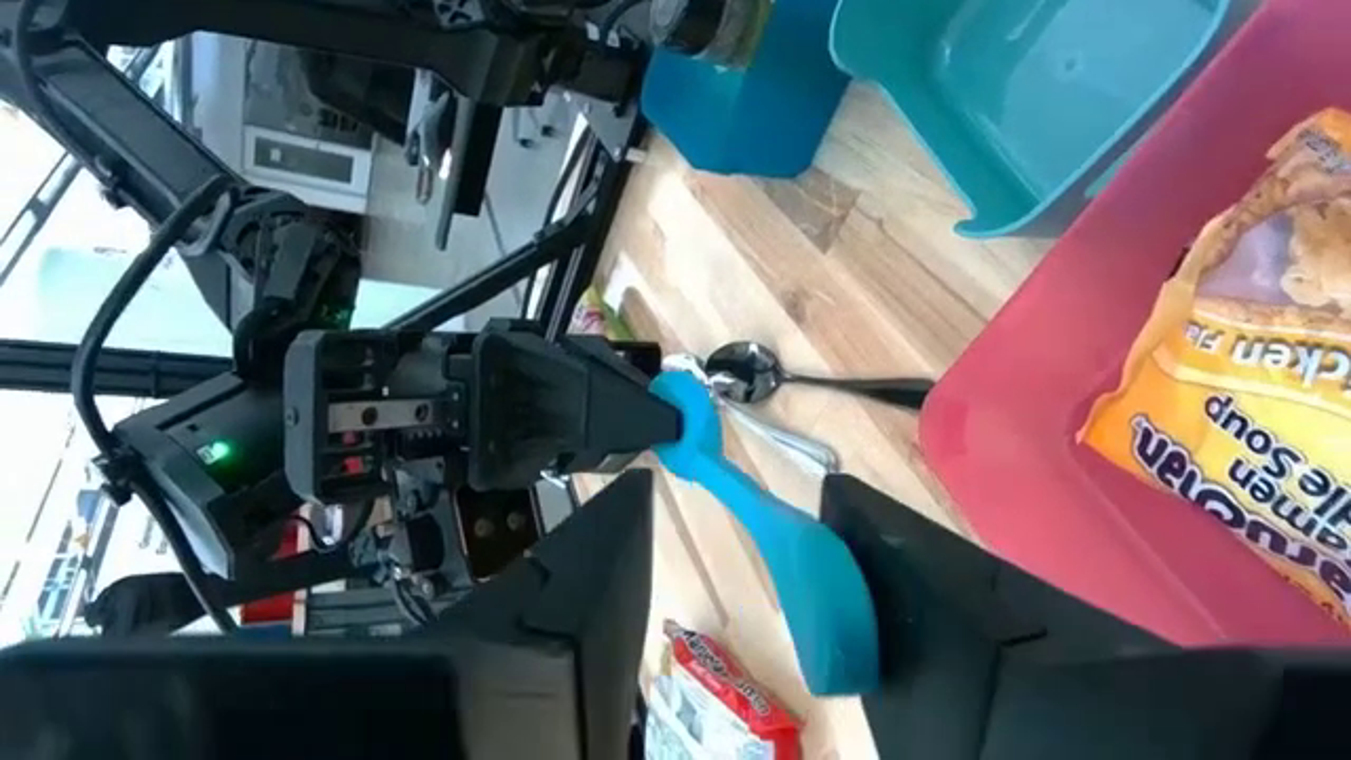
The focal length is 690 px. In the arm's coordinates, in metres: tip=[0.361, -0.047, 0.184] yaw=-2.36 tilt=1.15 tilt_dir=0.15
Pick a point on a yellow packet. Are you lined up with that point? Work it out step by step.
Yellow packet: pixel (1221, 421)
Going straight down, the gripper lands at: (1228, 513)
Gap right in the picture ≈ 0.002 m
Gap up in the picture ≈ 0.025 m
Picture right, in the arm's axes = (cos(yaw), sin(yaw)) = (cos(-2.36), sin(-2.36)) = (-0.710, -0.704)
Picture up, in the arm's axes = (-sin(yaw), cos(yaw)) = (0.704, -0.710)
Move = gap right × picture right + gap up × picture up = 0.002 × (-0.710, -0.704) + 0.025 × (0.704, -0.710) = (0.016, -0.019) m
Target = tip + move = (0.361, -0.047) + (0.016, -0.019) = (0.377, -0.066) m
Length of the move = √(0.016² + (-0.019)²) = 0.025 m
Lined up (within 0.02 m)? 0.025 ≥ 0.02, so no
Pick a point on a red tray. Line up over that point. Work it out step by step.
Red tray: pixel (1113, 539)
Going straight down, the gripper lands at: (1228, 513)
Gap right in the picture ≈ -0.048 m
Gap up in the picture ≈ -0.007 m
Picture right, in the arm's axes = (cos(yaw), sin(yaw)) = (cos(-2.36), sin(-2.36)) = (-0.710, -0.704)
Picture up, in the arm's axes = (-sin(yaw), cos(yaw)) = (0.704, -0.710)
Move = gap right × picture right + gap up × picture up = -0.048 × (-0.710, -0.704) + (-0.007) × (0.704, -0.710) = (0.029, 0.039) m
Target = tip + move = (0.361, -0.047) + (0.029, 0.039) = (0.390, -0.008) m
Length of the move = √(0.029² + 0.039²) = 0.049 m
Lined up before the move (within 0.02 m)? 0.049 ≥ 0.02, so no
